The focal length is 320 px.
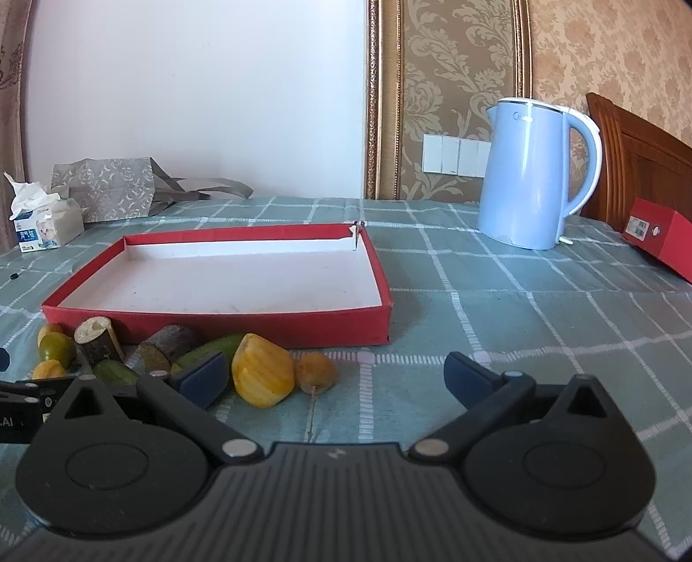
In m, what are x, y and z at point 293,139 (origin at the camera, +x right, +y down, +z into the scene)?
(-0.133, -0.362, 0.774)

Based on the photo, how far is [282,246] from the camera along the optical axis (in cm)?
39.4

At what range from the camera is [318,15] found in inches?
24.66

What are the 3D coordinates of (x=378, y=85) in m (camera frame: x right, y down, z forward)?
(0.074, -0.429, 0.627)

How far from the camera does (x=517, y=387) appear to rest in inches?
3.11

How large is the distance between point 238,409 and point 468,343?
18.4 centimetres

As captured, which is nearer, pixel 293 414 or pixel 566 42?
pixel 293 414

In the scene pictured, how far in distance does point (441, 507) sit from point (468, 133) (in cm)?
79.4

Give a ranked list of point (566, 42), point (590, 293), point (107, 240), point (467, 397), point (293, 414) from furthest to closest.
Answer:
1. point (566, 42)
2. point (107, 240)
3. point (590, 293)
4. point (293, 414)
5. point (467, 397)

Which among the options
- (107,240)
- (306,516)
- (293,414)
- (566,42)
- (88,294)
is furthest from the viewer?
(566,42)

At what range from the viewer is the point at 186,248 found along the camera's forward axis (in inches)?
15.05

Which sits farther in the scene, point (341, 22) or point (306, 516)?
point (341, 22)

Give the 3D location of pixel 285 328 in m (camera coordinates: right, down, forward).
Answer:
(-0.043, 0.033, 0.227)

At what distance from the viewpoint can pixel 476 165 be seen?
28.05 inches

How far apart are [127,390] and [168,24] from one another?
1.015 m

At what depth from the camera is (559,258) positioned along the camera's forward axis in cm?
43.0

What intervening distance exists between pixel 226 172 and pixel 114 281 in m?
0.571

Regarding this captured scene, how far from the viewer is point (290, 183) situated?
2.704ft

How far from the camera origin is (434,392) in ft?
0.684

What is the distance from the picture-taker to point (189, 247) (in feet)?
1.255

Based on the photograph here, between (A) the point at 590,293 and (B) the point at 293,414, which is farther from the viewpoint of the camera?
(A) the point at 590,293

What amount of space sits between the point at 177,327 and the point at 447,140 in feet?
2.283

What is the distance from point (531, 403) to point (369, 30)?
0.767 m
